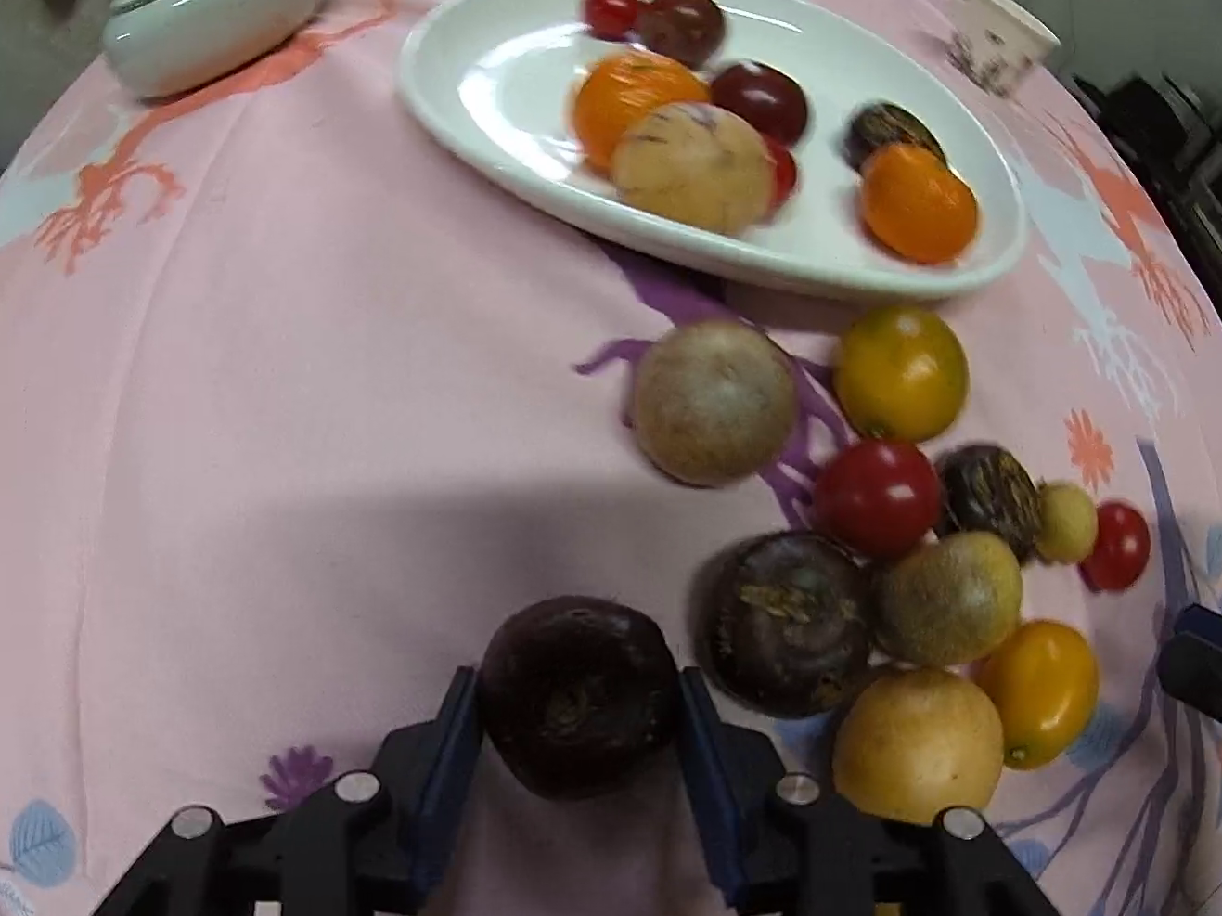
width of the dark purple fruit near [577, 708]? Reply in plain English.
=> Best guess: 0.039 metres.
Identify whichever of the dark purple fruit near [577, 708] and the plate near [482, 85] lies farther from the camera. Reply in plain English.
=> The plate, by depth.
